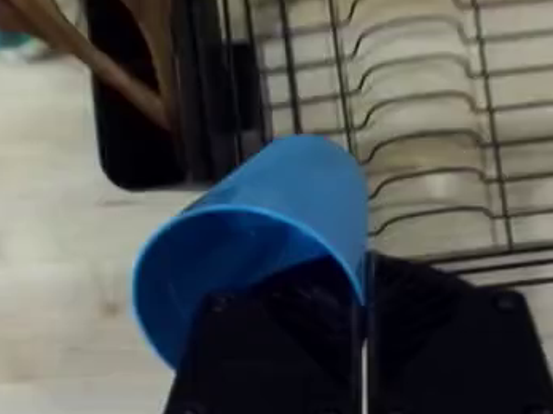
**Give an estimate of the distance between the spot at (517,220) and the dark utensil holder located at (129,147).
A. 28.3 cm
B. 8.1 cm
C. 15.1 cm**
A

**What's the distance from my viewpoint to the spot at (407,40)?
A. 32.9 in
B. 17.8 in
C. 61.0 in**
B

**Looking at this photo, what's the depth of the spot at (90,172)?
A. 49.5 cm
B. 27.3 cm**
A

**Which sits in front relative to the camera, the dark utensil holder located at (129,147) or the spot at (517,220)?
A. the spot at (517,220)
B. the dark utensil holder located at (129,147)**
B

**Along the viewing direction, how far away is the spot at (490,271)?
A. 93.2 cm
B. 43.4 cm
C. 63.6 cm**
B

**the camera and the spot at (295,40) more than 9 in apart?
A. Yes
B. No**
A

